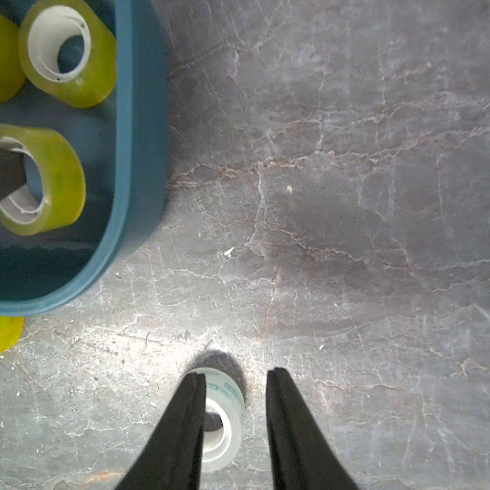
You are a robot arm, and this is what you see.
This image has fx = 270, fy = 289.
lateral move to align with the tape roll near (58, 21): 9.6 cm to the left
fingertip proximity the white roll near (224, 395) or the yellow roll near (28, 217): the white roll
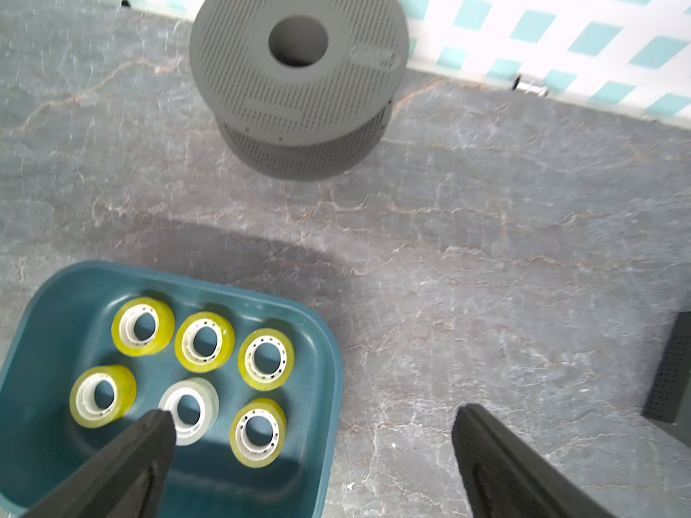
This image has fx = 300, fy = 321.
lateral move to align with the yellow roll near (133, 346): 16.3 cm to the left
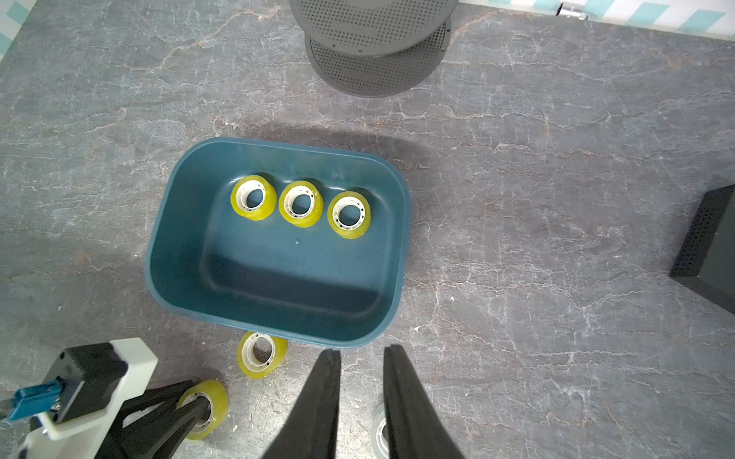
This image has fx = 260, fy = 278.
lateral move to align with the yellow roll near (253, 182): 13.1 cm to the left
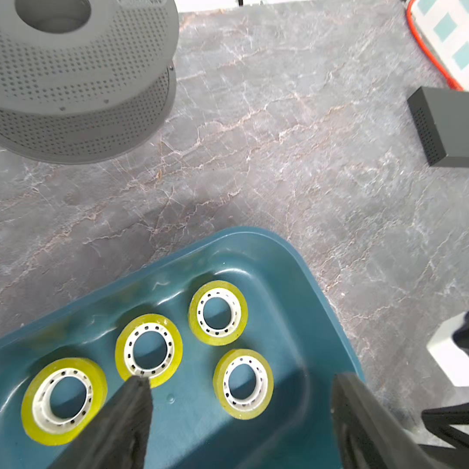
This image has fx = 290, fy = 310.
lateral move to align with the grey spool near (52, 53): 13.9 cm to the left
